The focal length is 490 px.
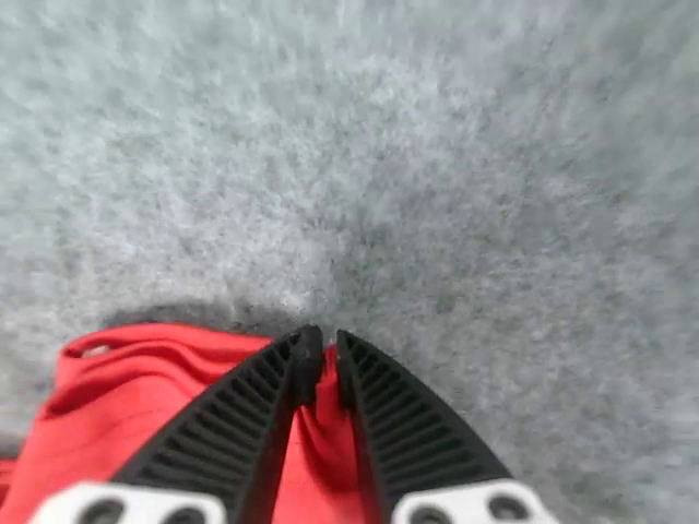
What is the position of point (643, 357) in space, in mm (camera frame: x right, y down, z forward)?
(79, 26, 138)

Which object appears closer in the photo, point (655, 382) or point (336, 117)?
point (336, 117)

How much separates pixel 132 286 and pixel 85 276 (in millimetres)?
12

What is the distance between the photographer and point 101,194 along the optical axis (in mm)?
121

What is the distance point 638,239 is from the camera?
12.9 centimetres

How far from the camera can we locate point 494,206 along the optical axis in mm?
125

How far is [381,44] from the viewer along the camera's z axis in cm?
11.4

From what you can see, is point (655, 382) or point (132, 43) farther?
point (655, 382)

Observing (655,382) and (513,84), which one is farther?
(655,382)

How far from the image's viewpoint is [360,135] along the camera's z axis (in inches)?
4.71

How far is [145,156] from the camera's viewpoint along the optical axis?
0.119 metres

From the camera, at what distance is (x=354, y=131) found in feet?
0.391

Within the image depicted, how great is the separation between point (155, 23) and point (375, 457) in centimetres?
10.4

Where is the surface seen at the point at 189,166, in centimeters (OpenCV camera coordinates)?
(-4.1, -2.3, 12.0)

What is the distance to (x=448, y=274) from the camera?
0.130 metres

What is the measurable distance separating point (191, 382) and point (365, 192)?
0.211 feet

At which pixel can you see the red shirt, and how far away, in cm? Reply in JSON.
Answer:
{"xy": [142, 393], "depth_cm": 12.4}

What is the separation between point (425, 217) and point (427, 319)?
2.8cm
